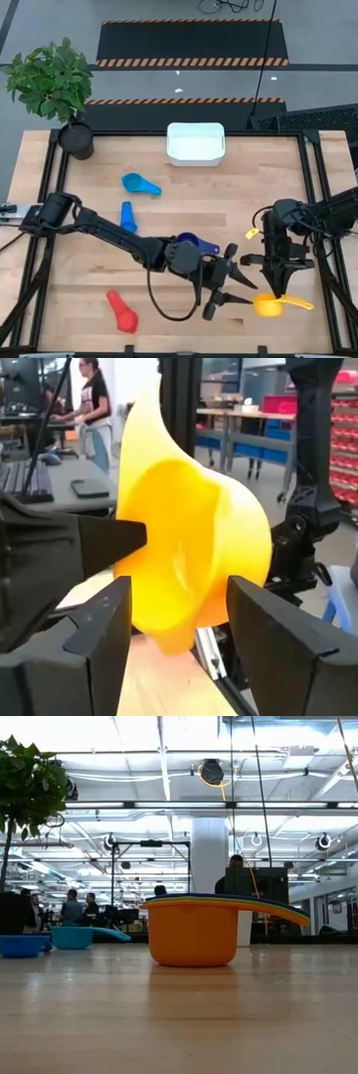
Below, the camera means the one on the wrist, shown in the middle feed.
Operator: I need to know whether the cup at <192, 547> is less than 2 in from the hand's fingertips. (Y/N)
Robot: Y
